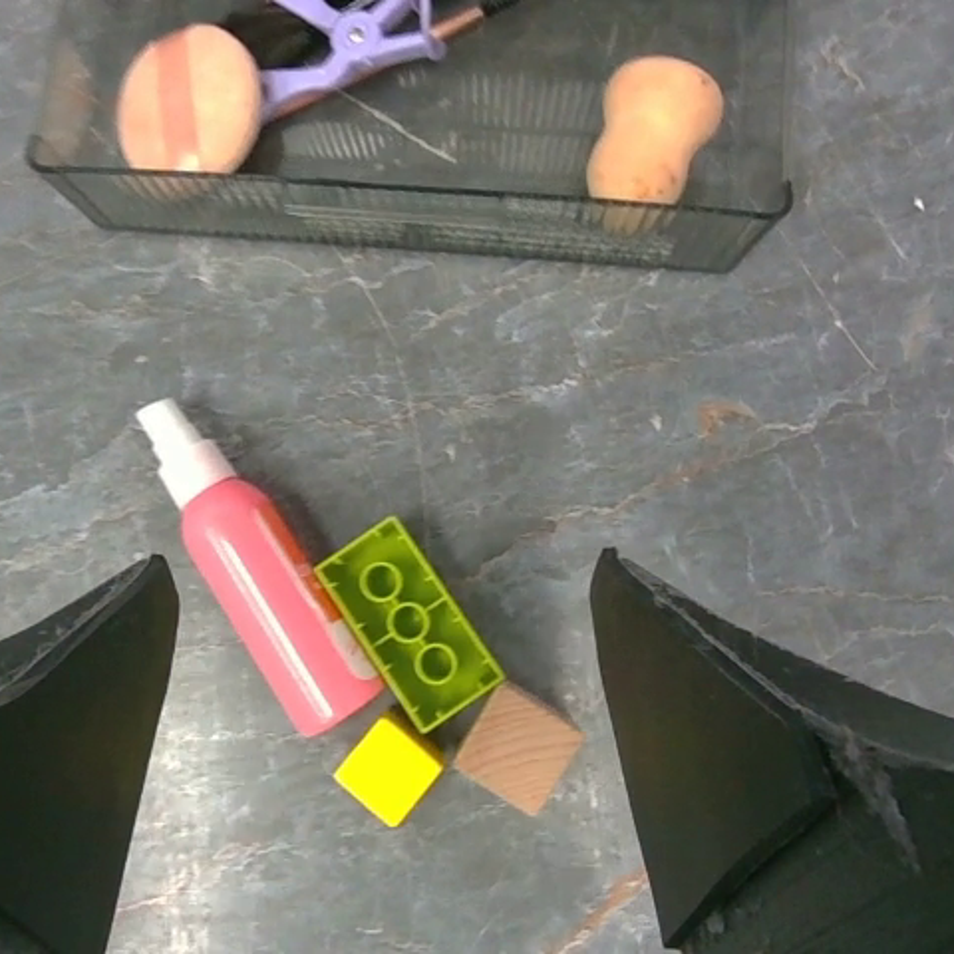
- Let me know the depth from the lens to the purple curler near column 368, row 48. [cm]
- about 30 cm
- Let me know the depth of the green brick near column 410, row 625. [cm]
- about 28 cm
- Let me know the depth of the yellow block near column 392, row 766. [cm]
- about 27 cm
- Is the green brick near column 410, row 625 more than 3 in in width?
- no
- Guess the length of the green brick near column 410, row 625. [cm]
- about 6 cm
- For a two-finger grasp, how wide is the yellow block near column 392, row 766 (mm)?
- about 25 mm
